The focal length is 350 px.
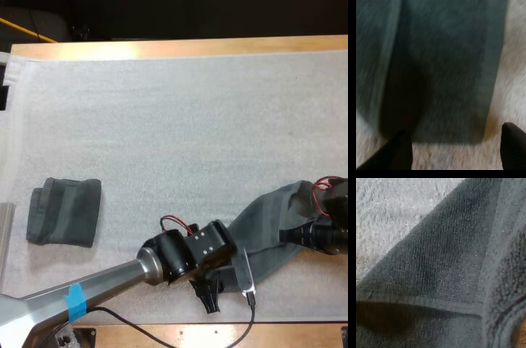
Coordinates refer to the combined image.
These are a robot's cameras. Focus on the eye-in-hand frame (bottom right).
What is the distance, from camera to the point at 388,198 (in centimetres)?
32.9

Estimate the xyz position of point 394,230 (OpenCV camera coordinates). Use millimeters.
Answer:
(-42, -30, 328)

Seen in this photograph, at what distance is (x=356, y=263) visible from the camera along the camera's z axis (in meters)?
0.346

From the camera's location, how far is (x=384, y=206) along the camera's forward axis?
33.1 cm

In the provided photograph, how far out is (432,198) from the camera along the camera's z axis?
31.1cm

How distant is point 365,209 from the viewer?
0.339 metres

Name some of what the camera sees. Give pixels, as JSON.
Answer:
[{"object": "towel", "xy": [463, 251]}]

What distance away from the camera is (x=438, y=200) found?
30.8cm

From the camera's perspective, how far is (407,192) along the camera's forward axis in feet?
1.053

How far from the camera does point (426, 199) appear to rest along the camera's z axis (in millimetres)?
314
